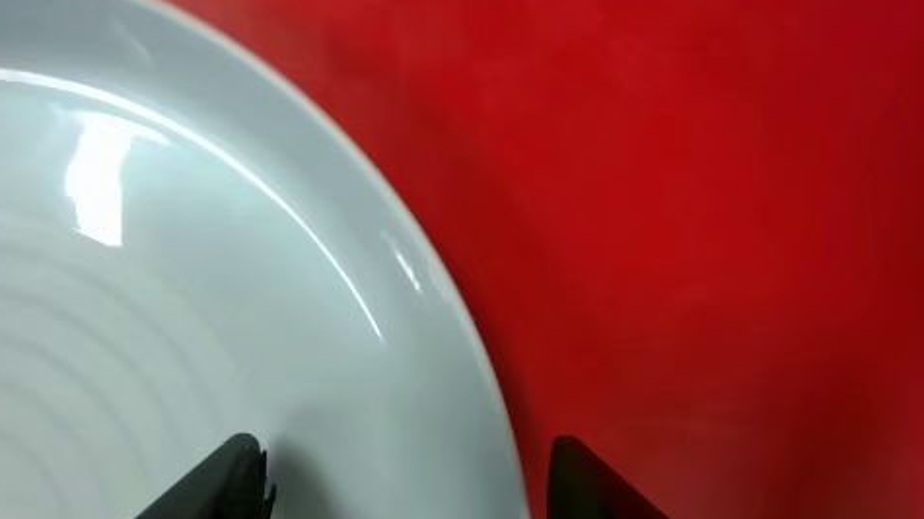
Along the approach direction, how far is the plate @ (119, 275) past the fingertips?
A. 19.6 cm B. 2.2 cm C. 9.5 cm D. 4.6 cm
B

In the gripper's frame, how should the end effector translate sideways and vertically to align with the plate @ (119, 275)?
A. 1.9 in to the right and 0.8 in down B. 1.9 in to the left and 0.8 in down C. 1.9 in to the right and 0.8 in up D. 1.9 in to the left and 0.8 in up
D

